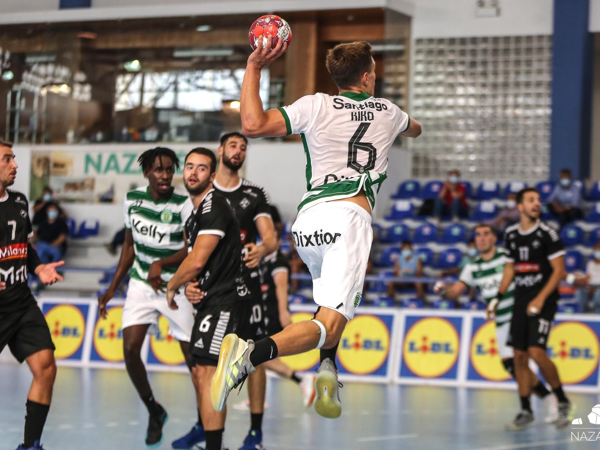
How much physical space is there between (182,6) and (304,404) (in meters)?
11.6

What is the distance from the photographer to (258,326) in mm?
5716

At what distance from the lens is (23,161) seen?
58.7 feet

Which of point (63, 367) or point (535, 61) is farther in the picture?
point (535, 61)

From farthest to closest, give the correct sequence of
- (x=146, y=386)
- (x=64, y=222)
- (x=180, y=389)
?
(x=64, y=222) > (x=180, y=389) > (x=146, y=386)

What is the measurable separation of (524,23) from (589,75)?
181 centimetres

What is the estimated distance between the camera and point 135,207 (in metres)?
6.11

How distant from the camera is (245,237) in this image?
20.9 feet

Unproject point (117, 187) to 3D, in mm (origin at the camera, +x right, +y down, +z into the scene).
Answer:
(-3979, -822, 17398)

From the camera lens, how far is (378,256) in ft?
49.4

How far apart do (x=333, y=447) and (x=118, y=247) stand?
10756mm

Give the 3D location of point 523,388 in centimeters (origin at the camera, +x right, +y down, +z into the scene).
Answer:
(213, 156, 767)

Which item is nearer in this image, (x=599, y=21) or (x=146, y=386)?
(x=146, y=386)

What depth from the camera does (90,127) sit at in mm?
17812

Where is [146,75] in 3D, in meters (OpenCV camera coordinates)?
(-3.38, -3.30, 17.64)

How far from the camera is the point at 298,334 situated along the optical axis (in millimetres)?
4110

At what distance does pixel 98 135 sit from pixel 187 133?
2.22 meters

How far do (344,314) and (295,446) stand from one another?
8.13ft

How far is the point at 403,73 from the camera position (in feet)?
56.8

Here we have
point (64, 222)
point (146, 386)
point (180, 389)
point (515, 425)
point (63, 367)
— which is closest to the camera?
point (146, 386)

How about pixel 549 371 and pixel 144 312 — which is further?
pixel 549 371

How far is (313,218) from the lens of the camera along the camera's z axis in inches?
174

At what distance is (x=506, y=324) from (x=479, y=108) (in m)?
10.5
